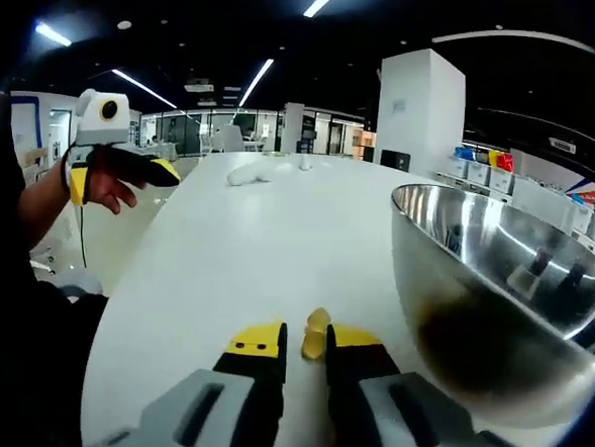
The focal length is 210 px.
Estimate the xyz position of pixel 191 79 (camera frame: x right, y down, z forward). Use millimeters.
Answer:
(-2849, -3757, 4143)

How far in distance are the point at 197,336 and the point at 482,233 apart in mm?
210

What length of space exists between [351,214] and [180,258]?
259mm

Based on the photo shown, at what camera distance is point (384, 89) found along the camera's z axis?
2751 millimetres

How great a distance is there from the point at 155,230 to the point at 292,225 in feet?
0.619

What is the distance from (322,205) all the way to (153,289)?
0.982ft

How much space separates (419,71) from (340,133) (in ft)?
11.992

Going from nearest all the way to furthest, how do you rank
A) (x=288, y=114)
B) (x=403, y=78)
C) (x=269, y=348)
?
(x=269, y=348), (x=403, y=78), (x=288, y=114)

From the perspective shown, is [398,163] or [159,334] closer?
[159,334]

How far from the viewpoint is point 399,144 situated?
2.696 meters

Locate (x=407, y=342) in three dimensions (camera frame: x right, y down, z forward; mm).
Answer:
(71, 78, 110)

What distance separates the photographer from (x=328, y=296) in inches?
6.13

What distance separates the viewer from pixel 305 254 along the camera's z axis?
215 mm

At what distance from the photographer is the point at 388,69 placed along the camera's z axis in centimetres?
256.0

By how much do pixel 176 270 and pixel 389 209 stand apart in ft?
1.200

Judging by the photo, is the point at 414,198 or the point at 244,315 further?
the point at 244,315

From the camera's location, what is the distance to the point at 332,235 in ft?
0.856

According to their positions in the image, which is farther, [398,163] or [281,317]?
[398,163]

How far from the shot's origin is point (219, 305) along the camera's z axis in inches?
5.41

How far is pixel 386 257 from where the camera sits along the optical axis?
0.215 metres

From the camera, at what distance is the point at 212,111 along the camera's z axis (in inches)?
219.84

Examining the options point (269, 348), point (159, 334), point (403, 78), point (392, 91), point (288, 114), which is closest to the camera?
point (269, 348)

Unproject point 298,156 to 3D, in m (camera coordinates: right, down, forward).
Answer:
(0.005, -0.453, 1.389)
